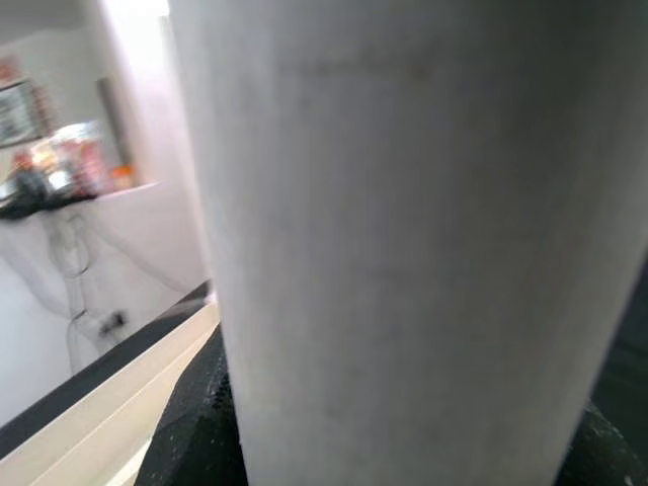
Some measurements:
pixel (280, 374) range from camera: 3.1 inches
measured depth of pixel (491, 317): 2.7 inches
camera range to pixel (302, 14): 2.7 inches
